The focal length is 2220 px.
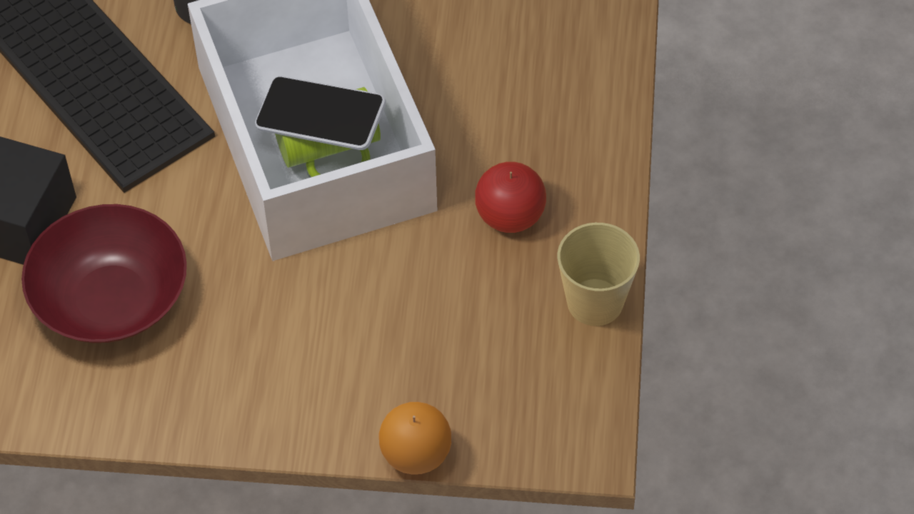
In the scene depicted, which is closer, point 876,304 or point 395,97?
point 395,97

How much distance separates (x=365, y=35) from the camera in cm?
261.7

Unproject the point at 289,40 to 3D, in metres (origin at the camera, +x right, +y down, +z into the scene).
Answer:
(-0.203, -0.263, 2.696)

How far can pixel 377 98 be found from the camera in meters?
2.507

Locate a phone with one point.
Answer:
[320, 112]

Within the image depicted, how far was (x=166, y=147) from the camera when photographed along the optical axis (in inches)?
102.73

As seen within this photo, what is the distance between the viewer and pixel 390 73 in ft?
8.317

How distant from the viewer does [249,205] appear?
2583mm

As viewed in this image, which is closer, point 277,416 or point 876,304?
point 277,416

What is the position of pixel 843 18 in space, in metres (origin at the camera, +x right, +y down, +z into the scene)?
(0.660, -0.407, 3.799)

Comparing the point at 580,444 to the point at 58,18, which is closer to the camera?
the point at 580,444

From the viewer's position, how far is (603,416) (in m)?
2.421

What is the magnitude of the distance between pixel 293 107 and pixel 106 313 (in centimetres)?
31.5

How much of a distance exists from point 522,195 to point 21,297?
1.897ft

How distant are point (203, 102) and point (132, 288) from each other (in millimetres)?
275

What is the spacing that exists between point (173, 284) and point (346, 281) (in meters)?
0.195

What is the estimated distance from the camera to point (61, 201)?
255.0 centimetres

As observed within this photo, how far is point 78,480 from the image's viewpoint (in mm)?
3323

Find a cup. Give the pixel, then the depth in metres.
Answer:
[597,271], 2.505 metres
